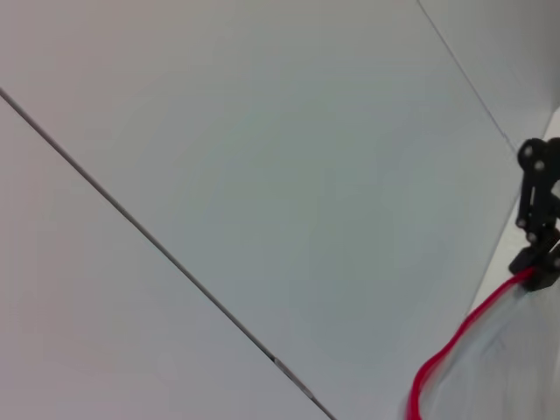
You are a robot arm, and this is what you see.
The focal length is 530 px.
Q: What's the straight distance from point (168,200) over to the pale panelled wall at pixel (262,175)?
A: roughly 0.084 meters
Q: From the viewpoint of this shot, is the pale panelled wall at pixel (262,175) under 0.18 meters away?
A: no
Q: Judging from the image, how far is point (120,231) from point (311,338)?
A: roughly 0.172 meters
